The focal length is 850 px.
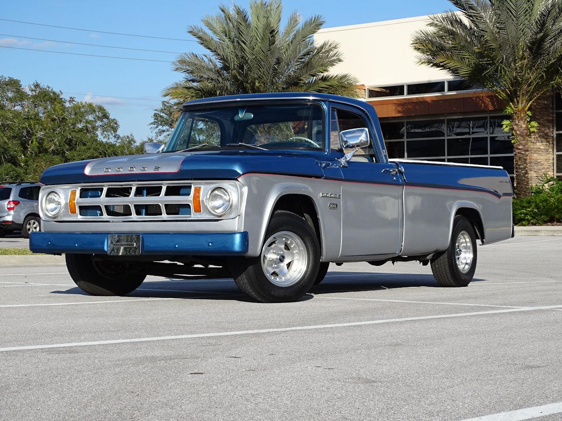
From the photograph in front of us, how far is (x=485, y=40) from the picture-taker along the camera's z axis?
91.4 feet

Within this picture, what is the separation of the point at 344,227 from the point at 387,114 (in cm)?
2890

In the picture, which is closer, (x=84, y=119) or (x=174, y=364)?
(x=174, y=364)

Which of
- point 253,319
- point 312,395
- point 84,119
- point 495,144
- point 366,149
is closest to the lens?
point 312,395

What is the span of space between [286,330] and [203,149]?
3061 millimetres

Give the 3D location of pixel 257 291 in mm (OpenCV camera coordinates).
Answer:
(-212, 749, 7855)

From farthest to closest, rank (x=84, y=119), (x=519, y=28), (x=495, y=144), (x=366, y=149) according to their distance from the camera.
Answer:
1. (x=84, y=119)
2. (x=495, y=144)
3. (x=519, y=28)
4. (x=366, y=149)

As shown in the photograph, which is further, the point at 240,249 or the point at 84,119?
the point at 84,119

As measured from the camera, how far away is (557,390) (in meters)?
4.56

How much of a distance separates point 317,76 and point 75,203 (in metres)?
24.5

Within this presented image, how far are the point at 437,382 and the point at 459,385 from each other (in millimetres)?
127

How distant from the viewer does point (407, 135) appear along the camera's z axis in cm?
3981

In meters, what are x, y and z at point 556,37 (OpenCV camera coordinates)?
(8.83, -5.53, 27.34)

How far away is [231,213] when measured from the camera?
7.43 m

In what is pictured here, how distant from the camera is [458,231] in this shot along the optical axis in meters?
10.5

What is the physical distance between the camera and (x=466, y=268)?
1075 cm

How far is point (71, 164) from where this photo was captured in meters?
8.41

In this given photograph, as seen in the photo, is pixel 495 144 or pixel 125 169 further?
pixel 495 144

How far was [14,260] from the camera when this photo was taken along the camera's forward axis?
53.5 ft

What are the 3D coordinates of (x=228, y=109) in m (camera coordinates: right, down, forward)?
(-0.56, -1.09, 9.17)

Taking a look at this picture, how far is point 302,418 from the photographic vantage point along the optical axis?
155 inches

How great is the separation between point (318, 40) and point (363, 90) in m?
4.05

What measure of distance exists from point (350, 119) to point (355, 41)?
3074 cm
